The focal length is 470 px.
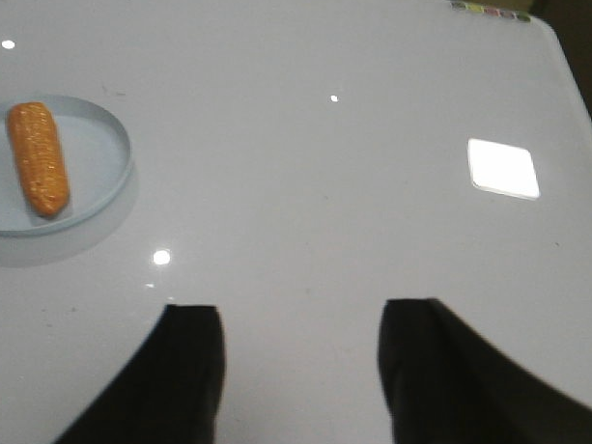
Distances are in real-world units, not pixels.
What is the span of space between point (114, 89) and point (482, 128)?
1.526ft

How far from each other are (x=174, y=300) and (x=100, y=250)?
8.6 centimetres

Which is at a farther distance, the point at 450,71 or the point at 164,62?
the point at 450,71

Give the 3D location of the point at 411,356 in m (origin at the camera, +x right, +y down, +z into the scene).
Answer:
(0.023, 0.027, 0.097)

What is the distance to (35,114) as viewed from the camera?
473 mm

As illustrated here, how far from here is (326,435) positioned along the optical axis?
1.210ft

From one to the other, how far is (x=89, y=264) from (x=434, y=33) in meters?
0.61

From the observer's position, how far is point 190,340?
0.10 m

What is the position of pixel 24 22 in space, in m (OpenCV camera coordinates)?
(-0.363, -0.267, 0.632)

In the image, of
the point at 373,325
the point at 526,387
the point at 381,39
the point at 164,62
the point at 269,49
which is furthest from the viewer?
the point at 381,39

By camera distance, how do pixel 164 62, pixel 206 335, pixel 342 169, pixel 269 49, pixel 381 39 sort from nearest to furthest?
pixel 206 335 → pixel 342 169 → pixel 164 62 → pixel 269 49 → pixel 381 39

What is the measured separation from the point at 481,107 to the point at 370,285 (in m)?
0.34

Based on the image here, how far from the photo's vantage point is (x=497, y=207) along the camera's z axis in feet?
1.76

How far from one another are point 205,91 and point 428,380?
556 millimetres

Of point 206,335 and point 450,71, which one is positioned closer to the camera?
point 206,335

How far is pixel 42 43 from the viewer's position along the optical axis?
610 millimetres

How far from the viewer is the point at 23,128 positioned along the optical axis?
46.0 cm

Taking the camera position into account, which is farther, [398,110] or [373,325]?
[398,110]

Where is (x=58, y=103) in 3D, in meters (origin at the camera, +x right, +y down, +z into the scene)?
(-0.270, -0.134, 0.538)

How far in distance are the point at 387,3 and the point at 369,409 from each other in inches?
25.84

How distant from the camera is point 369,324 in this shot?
42.9 centimetres

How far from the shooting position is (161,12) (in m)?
0.69

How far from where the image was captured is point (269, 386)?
1.262 feet
